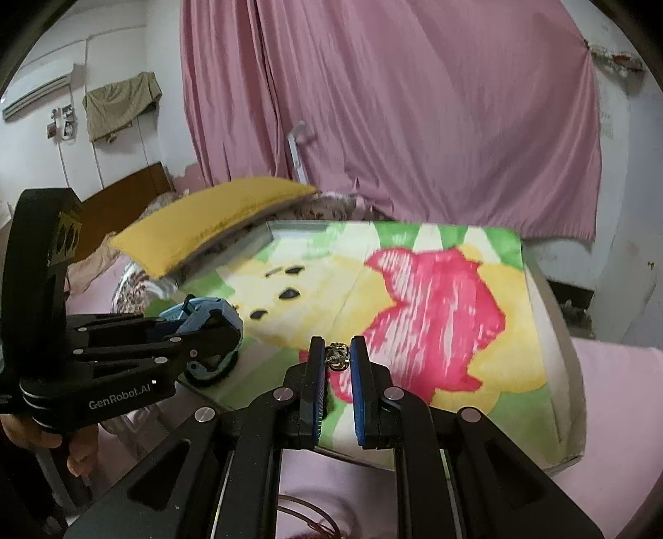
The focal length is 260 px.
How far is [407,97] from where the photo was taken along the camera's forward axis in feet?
2.775

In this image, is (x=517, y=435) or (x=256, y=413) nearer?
(x=256, y=413)

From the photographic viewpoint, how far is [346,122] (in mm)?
1058

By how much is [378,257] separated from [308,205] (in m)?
0.629

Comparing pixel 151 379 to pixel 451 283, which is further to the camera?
pixel 451 283

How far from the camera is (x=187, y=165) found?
1816 mm

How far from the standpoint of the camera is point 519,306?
191 mm

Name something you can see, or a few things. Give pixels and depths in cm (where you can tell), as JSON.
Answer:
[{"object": "pink curtain", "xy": [394, 108], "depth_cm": 91.2}, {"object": "pink bedsheet", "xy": [622, 406]}]

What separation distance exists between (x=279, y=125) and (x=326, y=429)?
1414 millimetres

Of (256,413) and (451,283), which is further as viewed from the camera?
(451,283)

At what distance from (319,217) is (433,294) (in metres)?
0.676

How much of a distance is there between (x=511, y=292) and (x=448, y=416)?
0.639ft

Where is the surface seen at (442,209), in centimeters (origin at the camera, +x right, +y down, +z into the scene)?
(52.1, -33.7, 110.5)

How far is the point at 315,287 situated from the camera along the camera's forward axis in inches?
10.33

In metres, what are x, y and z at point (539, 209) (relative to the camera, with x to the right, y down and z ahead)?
(0.914, -0.314, 0.824)

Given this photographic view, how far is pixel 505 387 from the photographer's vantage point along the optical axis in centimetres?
13.6

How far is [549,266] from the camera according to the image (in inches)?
37.79

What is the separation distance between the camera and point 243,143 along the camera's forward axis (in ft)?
4.483
